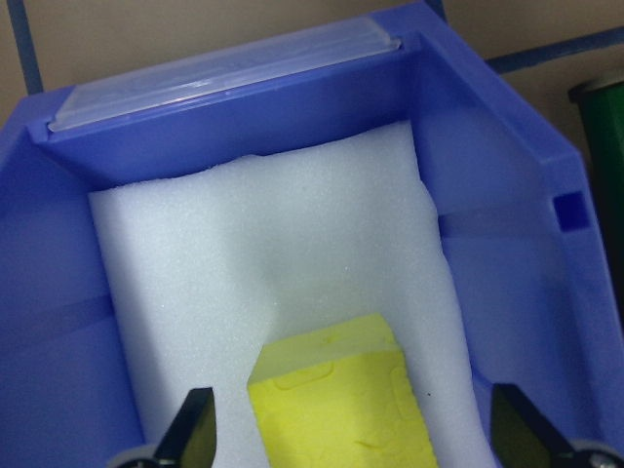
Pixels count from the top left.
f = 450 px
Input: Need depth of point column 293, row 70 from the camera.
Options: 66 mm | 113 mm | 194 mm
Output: 194 mm
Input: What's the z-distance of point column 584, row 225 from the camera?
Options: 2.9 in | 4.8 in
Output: 4.8 in
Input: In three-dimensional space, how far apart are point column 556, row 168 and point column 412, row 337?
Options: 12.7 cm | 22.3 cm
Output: 12.7 cm
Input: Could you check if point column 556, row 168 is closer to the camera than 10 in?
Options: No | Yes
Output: Yes
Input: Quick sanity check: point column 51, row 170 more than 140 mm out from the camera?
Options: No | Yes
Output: Yes
